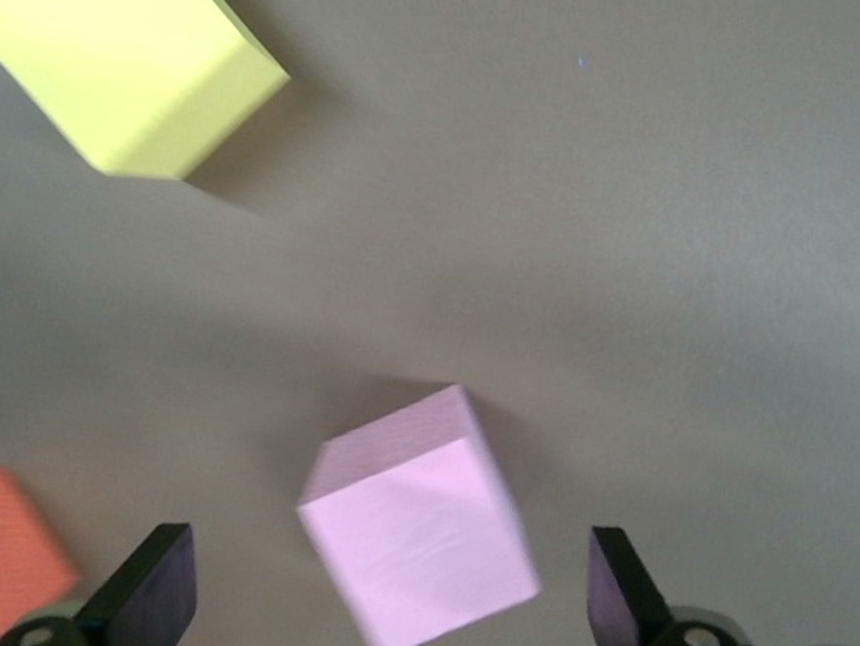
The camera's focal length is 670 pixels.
Question: Mirror this picture across its horizontal midline: is the yellow block at (90, 7) now left or right of centre?
Answer: left

Question: To move the view from the pink block at (405, 511) over to the yellow block at (90, 7), should the camera pan left or right?
Answer: left

